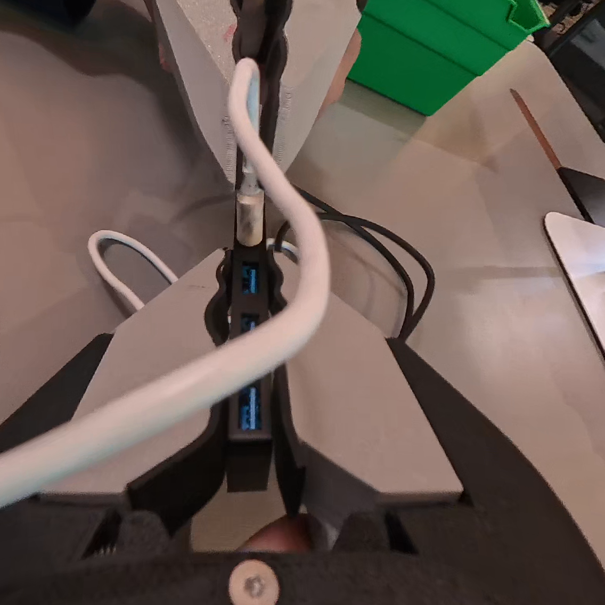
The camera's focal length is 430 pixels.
From the camera, how far is point (473,567)?
A: 19.9 cm
B: 10.9 cm
C: 5.9 cm
C
Looking at this photo, would you say point (259,32) is nearer to the camera than the green bin at (443,14)?
A: Yes
B: No
A
What depth does the camera see point (534,131) at?
A: 52.3 cm
B: 90.8 cm
A
Could you check if point (124,604) is closer to the camera than 2.6 cm?
A: Yes
B: No
B
How far back from the lens is point (81,471)?
A: 3.2 cm
B: 6.2 cm
B
Point (570,266) is how far from the camera?
A: 21.7 cm
B: 40.1 cm
B
From this vantage point, how far off is point (473,507)?
A: 6.7 cm
B: 3.1 cm
C: 2.1 cm
D: 4.5 cm
A
